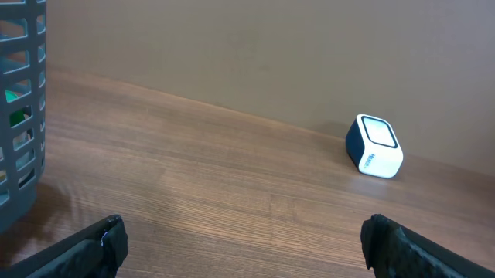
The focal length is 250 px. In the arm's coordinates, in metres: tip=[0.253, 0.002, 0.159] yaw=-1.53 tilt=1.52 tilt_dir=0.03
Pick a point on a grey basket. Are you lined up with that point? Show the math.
Grey basket: at (23, 15)
Where the gripper would land if it went straight down: below the picture
Offset right in the picture ≈ -0.174 m
Offset up in the picture ≈ 0.134 m
Picture right, in the arm's axes = (cos(yaw), sin(yaw)) = (cos(-1.53), sin(-1.53)) = (0.041, -0.999)
Picture up, in the arm's axes = (-sin(yaw), cos(yaw)) = (0.999, 0.041)
Move = offset right × picture right + offset up × picture up = -0.174 × (0.041, -0.999) + 0.134 × (0.999, 0.041) = (0.127, 0.179) m
Goal = tip + move = (0.253, 0.002) + (0.127, 0.179) = (0.380, 0.181) m
Distance to move = √(0.127² + 0.179²) = 0.219 m
Lined up (within 0.02 m)? 0.219 ≥ 0.02, so no
